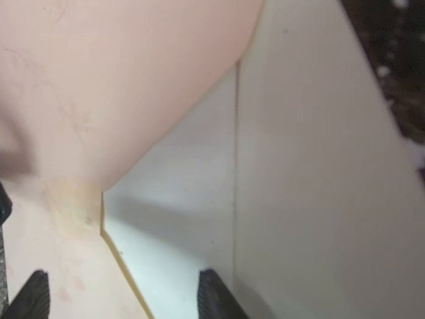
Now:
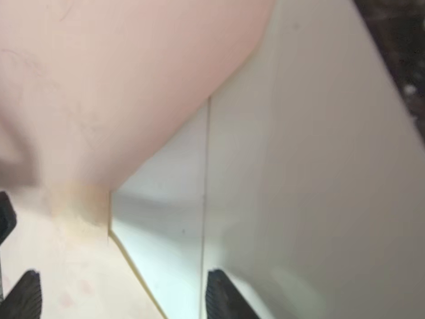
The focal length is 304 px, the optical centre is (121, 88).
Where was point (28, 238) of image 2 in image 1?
[30, 233]
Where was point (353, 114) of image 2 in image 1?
[324, 101]
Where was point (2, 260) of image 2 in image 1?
[7, 255]
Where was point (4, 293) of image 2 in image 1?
[11, 290]
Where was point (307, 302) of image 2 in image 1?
[295, 304]
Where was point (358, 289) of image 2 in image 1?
[347, 292]
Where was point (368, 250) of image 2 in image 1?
[354, 248]
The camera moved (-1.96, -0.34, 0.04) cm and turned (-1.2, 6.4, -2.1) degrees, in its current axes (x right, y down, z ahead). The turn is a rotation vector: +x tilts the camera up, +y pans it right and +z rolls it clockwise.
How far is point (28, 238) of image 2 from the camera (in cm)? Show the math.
Same point in image 1: (30, 233)
Lens distortion: small, but non-square pixels can throw off triangulation
Depth by eye: about 14.0 cm
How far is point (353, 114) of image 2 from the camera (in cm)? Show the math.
Same point in image 1: (324, 101)
Lens distortion: small
Corrected for the turn = (324, 101) rotated by (1.2, -6.4, 2.1) degrees = (278, 100)
Parallax in x = 278 - 353 = -75 px
Pixels from centre = 278 - 121 = 157 px
Depth = (focal length * move right - pixels from centre * move ahead) / parallax = (304 * (-1.96) - 157 * 0.04) / (-75) = (-595.84 - 6.28) / (-75) = -602.12 / (-75) = 8.0 cm
